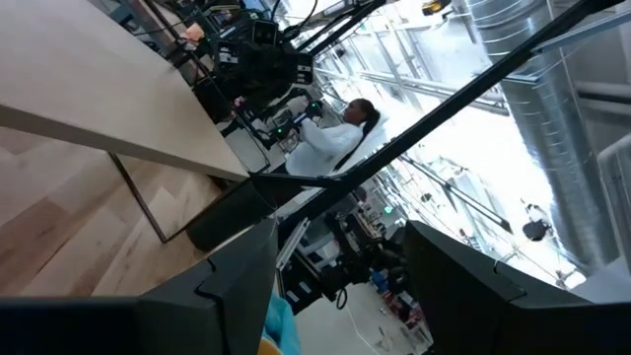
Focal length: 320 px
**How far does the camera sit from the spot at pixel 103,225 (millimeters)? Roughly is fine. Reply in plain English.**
Estimated at 341 mm.

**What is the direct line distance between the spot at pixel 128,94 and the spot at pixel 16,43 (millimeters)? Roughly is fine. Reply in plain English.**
About 81 mm, straight-line.

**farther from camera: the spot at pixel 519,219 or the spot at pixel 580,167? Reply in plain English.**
The more distant is the spot at pixel 519,219.

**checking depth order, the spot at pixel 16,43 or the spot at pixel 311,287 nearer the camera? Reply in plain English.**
Going with the spot at pixel 16,43.

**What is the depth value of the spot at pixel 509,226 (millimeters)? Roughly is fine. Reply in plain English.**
About 4021 mm.

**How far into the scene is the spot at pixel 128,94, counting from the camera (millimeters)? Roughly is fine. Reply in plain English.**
243 mm or so.

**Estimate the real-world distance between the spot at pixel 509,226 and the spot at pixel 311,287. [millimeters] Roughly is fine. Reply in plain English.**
About 3992 mm.

